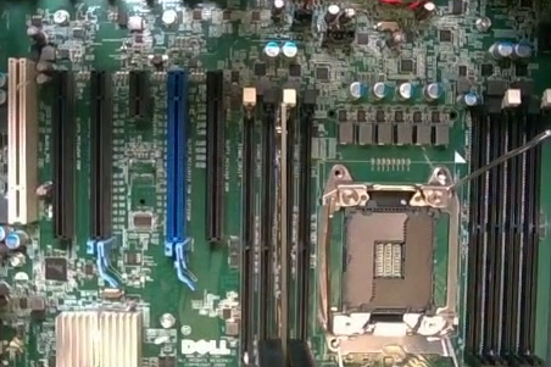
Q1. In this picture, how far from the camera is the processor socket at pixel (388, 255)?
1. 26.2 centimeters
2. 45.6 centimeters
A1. 1

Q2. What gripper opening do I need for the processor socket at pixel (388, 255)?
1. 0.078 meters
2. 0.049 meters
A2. 1

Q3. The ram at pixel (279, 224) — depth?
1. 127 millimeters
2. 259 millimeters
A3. 2

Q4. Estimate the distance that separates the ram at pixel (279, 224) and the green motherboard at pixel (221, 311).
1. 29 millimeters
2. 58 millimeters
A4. 2

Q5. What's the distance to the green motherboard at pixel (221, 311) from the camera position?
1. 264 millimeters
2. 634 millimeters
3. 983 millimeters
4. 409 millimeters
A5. 1

